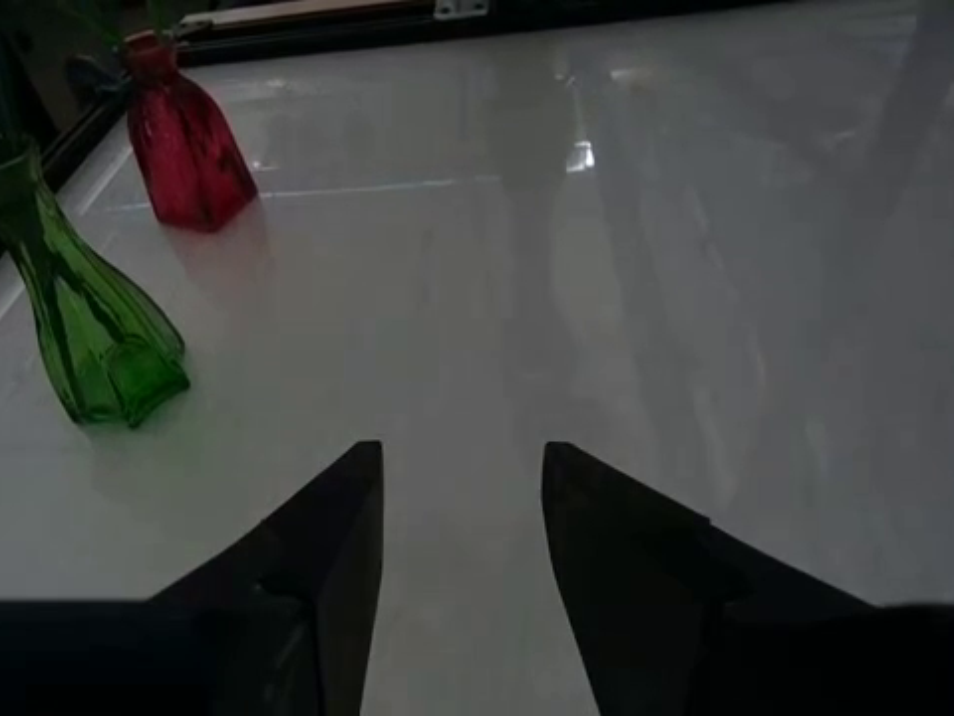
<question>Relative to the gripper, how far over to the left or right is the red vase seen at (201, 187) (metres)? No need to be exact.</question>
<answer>left: 0.14 metres</answer>
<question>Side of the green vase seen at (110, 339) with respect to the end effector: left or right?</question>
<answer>left</answer>
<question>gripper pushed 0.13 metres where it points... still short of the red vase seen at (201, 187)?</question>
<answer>yes</answer>
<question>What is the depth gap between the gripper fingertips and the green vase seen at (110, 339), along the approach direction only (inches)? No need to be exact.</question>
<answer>7 inches</answer>
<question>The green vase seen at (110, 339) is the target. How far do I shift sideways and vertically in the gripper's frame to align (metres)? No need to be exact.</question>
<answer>left: 0.15 metres / down: 0.03 metres</answer>
